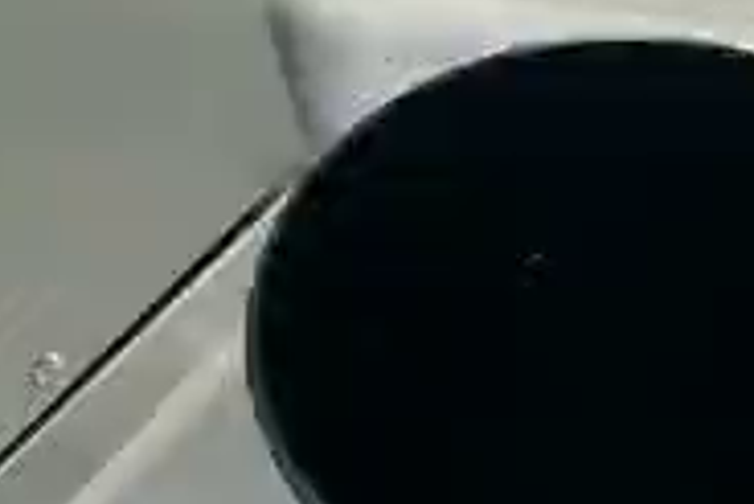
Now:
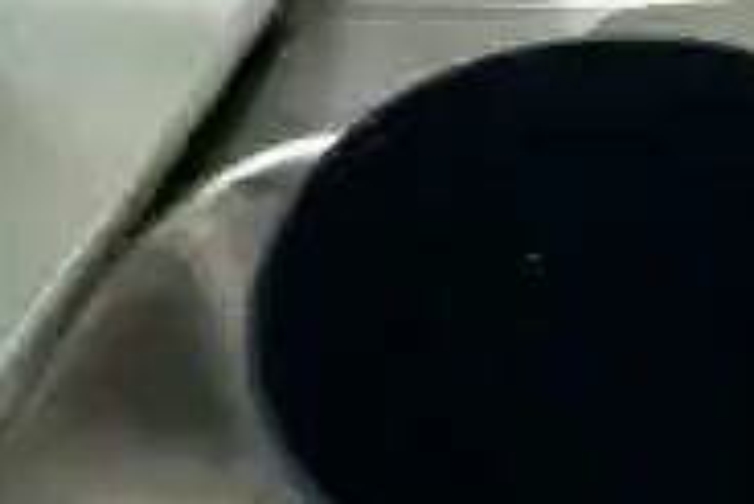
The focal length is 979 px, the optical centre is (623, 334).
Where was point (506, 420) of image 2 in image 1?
moved
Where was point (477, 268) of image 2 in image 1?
moved
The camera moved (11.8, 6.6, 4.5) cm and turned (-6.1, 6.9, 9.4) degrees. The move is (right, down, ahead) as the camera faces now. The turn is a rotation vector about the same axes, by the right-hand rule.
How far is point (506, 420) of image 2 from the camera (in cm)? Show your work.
Same point in image 1: it moved, so can't triangulate
Estimated depth ~ 17.4 cm
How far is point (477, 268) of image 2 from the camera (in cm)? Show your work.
Same point in image 1: it moved, so can't triangulate
Estimated depth ~ 15.4 cm
